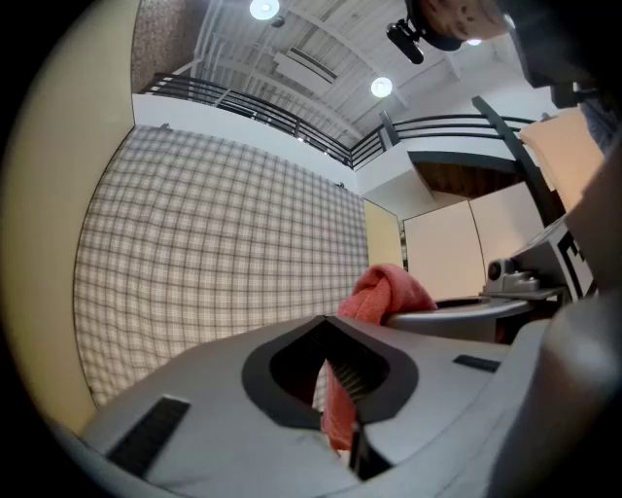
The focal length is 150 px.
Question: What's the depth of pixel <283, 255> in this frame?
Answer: About 71 centimeters from the camera.

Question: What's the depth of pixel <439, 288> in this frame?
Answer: About 126 centimeters from the camera.

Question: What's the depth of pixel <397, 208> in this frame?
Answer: About 185 centimeters from the camera.

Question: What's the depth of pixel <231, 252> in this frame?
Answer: About 59 centimeters from the camera.

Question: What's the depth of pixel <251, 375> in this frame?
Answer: About 4 centimeters from the camera.

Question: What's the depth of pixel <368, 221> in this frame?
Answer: About 113 centimeters from the camera.

